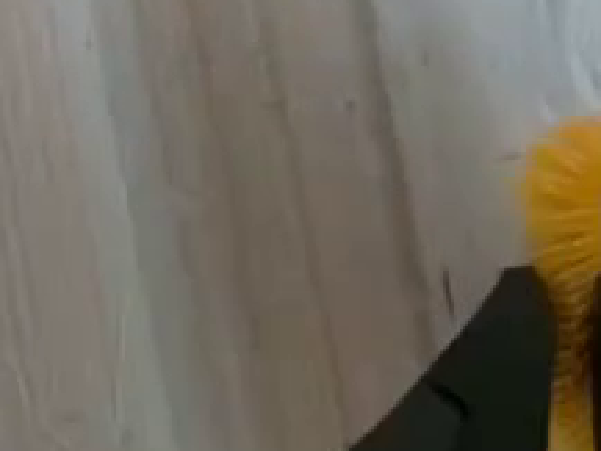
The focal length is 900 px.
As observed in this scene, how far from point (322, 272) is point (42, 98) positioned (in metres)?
0.036

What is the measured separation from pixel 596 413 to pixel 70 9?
7.2cm

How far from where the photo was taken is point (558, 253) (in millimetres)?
98

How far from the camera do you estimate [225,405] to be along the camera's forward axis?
0.354 feet

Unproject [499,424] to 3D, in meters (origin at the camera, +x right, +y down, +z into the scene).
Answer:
(0.015, 0.015, 0.068)

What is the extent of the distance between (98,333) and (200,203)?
1.9cm

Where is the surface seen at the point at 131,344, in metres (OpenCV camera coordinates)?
(-0.018, 0.013, 0.108)

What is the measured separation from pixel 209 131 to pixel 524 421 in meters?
0.052

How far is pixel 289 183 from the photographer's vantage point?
10.3 cm

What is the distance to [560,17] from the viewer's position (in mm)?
96

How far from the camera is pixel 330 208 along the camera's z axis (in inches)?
4.04

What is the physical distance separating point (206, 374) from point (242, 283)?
1.1 cm

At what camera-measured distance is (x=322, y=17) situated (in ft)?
0.328

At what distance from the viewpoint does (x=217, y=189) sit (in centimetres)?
10.4

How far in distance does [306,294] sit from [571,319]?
30 mm

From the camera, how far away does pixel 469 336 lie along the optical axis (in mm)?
85

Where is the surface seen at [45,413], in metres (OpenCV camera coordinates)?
(-0.028, 0.021, 0.111)

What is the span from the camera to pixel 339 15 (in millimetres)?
99
